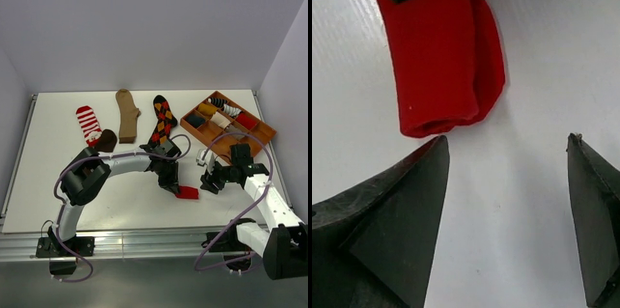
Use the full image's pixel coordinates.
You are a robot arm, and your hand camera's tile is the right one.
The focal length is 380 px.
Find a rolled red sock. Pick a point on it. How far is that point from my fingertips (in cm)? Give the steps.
Where the fingertips would meet: at (506, 146), depth ≈ 14.9 cm
Rolled red sock: at (441, 54), depth ≈ 18.3 cm
Forward = object depth - fingertip depth = 18.3 - 14.9 = 3.4 cm
Right of the fingertips ≈ -3.2 cm
Down from the fingertips ≈ -4.0 cm
Distance = √(forward² + right² + down²) = √(3.4² + (-3.2)² + (-4.0)²) = 6.1 cm
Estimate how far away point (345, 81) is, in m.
0.219
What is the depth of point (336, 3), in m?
0.216
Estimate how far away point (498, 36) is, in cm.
21.7
